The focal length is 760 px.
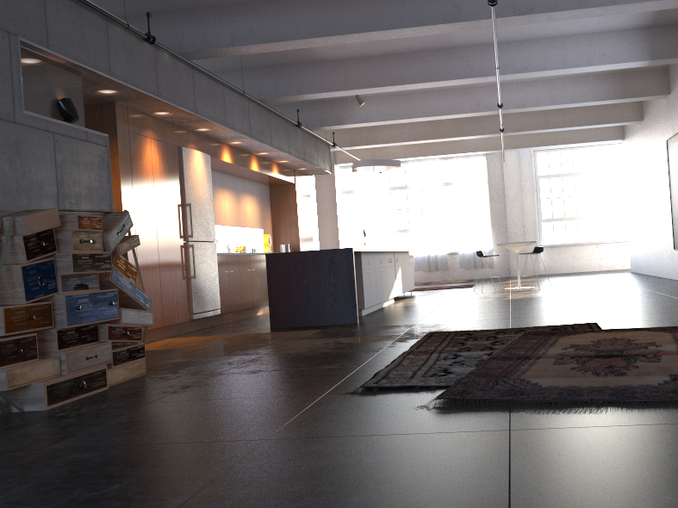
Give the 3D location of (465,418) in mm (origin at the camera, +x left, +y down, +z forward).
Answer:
(-603, 782, 3592)

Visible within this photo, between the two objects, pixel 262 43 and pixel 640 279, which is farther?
pixel 640 279

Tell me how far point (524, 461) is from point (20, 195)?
4.75 metres

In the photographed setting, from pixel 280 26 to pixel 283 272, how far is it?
3019 mm

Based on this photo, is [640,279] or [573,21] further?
[640,279]

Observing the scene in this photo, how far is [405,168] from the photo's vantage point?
76.7 feet

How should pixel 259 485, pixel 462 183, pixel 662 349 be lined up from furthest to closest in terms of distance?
pixel 462 183 → pixel 662 349 → pixel 259 485

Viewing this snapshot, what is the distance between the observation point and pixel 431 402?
396 cm

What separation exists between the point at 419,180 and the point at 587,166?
5.05 meters

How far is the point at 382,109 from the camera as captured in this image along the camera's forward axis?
1484 cm

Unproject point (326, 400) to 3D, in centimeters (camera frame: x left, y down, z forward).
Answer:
(7, 84, 437)

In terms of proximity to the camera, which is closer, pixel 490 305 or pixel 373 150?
pixel 490 305

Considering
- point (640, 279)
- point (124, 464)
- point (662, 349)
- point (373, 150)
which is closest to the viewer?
point (124, 464)

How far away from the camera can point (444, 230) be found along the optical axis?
22925mm

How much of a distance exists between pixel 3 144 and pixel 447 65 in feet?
24.1

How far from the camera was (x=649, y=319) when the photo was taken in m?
7.41

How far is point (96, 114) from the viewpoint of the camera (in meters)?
8.71

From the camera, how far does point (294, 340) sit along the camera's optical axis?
8069 millimetres

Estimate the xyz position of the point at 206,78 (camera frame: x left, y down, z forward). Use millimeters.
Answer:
(1686, -2242, 9965)

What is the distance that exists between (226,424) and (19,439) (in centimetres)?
104

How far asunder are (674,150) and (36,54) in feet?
36.4

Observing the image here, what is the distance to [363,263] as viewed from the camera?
35.5 ft

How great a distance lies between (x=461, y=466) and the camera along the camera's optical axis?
2.78 m
